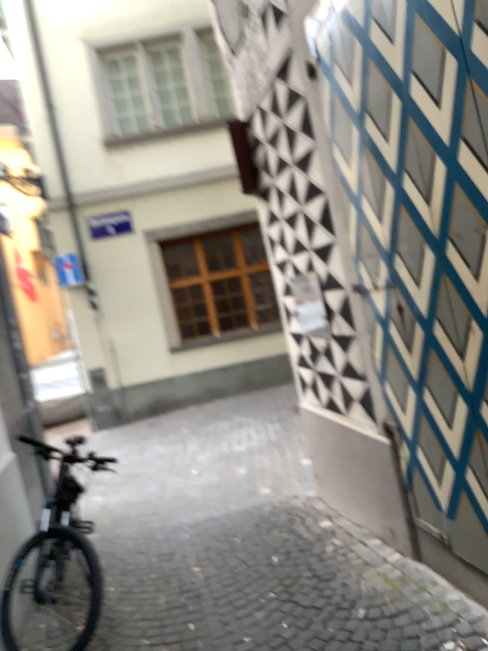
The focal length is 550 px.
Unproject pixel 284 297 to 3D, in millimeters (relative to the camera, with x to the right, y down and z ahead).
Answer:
(289, -190, 3998)

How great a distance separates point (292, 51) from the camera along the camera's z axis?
9.77ft

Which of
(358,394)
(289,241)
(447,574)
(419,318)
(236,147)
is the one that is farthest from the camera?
(236,147)

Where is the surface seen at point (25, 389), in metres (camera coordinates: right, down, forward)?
(-1.92, 0.57, 4.80)

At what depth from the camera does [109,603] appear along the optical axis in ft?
10.4

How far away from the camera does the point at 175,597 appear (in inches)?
122

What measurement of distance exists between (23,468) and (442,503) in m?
2.68

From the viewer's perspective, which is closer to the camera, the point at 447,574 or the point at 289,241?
the point at 447,574

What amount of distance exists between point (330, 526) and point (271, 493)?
3.15ft

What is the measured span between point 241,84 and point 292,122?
36.2 inches

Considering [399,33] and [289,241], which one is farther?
[289,241]

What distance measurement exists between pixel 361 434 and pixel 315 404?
647 mm

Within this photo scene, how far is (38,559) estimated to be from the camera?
2.71 metres

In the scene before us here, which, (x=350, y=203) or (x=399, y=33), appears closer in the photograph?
(x=399, y=33)

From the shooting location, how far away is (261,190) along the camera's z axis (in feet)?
13.0

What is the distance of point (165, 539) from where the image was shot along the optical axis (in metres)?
4.03

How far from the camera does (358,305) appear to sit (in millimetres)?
2875

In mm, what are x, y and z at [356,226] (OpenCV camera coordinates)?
(541, -474, 2680)

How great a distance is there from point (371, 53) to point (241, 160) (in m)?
2.07

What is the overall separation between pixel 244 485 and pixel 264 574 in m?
1.68

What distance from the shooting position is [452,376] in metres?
2.17

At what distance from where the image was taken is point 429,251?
6.96ft

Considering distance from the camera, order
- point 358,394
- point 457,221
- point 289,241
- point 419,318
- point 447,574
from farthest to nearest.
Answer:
point 289,241 → point 358,394 → point 447,574 → point 419,318 → point 457,221
